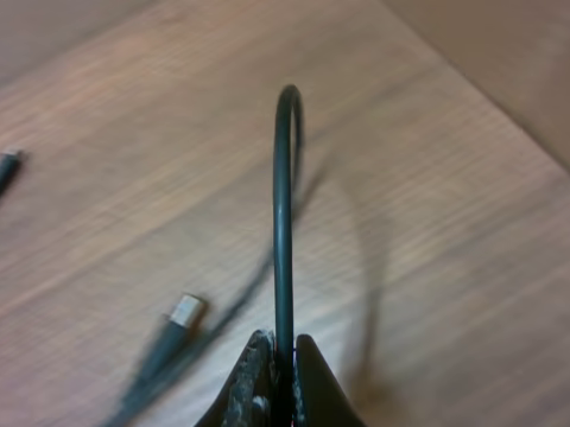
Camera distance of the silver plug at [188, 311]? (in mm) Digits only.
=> 177
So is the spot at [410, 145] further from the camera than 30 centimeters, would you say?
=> no
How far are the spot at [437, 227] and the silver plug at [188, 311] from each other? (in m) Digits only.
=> 0.120
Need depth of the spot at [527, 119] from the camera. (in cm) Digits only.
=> 18.4
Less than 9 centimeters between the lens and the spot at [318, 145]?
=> no
